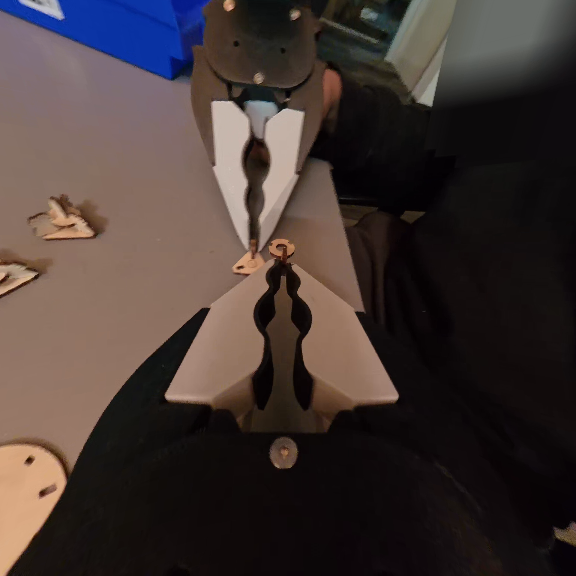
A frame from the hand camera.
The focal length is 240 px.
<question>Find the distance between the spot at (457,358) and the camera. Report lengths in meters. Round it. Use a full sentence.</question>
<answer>The camera sees the spot at (457,358) at a depth of 0.23 meters.</answer>
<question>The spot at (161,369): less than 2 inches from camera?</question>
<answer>no</answer>
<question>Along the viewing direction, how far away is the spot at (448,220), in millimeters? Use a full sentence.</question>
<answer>In this image, the depth of the spot at (448,220) is roughly 271 millimeters.</answer>
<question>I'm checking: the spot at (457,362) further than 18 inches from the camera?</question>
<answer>no</answer>
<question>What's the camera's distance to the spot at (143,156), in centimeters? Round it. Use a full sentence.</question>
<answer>The distance from the camera to the spot at (143,156) is 22 centimeters.</answer>
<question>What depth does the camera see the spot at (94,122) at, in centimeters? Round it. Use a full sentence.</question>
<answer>The spot at (94,122) sits 22 centimeters from the camera.</answer>
